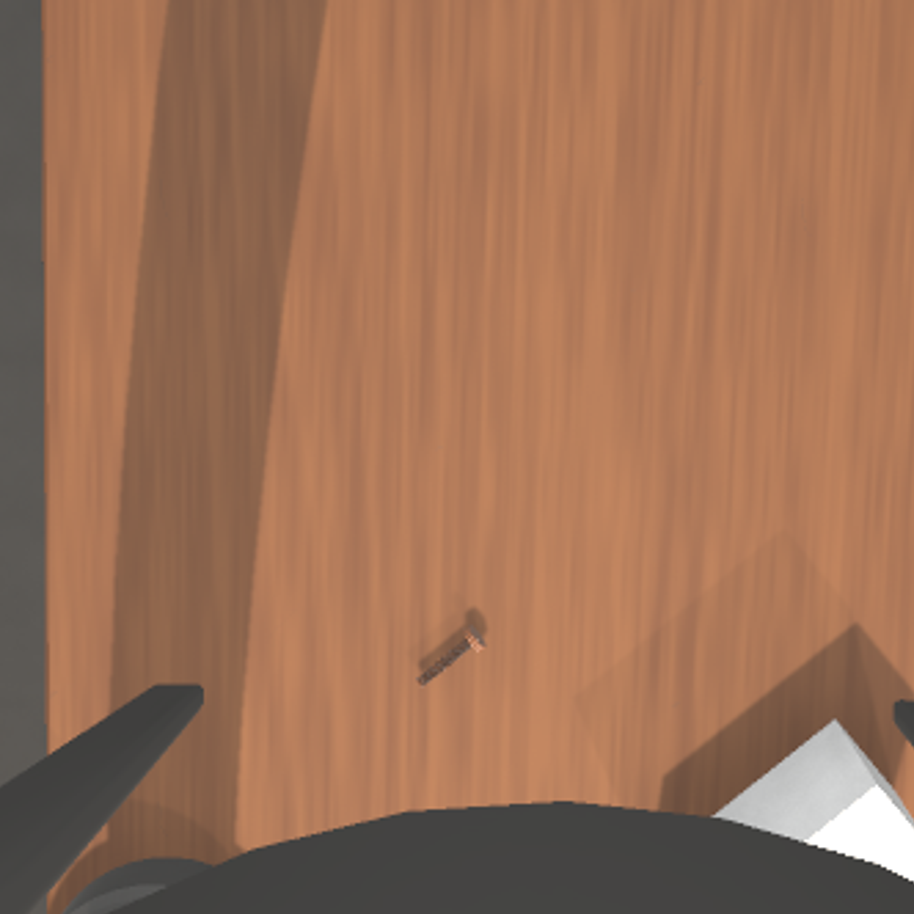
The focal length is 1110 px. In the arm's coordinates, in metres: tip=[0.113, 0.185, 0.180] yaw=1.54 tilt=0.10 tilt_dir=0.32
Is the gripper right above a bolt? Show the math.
Bolt: at (455, 653)
Where the gripper would land: (526, 396)
Error right in the image ≈ -0.023 m
Error up in the image ≈ -0.093 m
Image right, in the arm's axes = (cos(yaw), sin(yaw)) = (cos(1.54), sin(1.54)) = (0.031, 1.000)
Image up, in the arm's axes = (-sin(yaw), cos(yaw)) = (-1.000, 0.031)
Move = error right * image right + error up * image up = -0.023 * (0.031, 1.000) + (-0.093) * (-1.000, 0.031) = (0.092, -0.026) m
Target = tip + move = (0.113, 0.185) + (0.092, -0.026) = (0.205, 0.159) m
Length of the move = sqrt(0.092^2 + (-0.026)^2) = 0.096 m
Lined up (within 0.02 m)? 0.096 >= 0.02, so no
